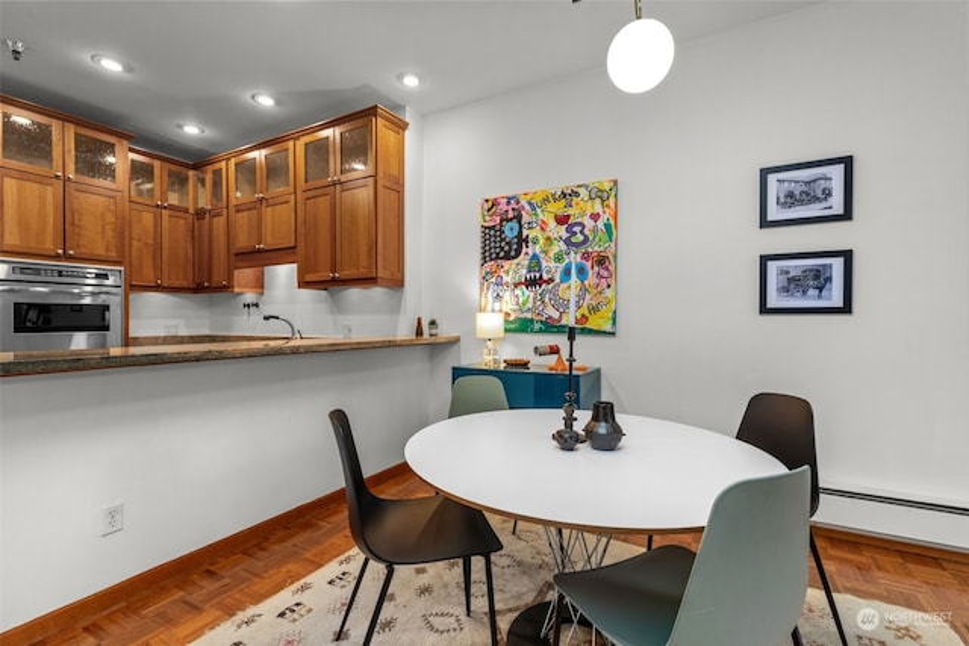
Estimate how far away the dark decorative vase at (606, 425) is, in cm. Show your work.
Endpoints: (603, 400), (603, 451)
Physical size ≈ 16.1 cm
Apparent size = 451 - 400 = 51 px
Focal length ≈ 440 px
Depth = focal length · physical size / apparent size = 440 · 16.1 / 51 = 138.9 cm
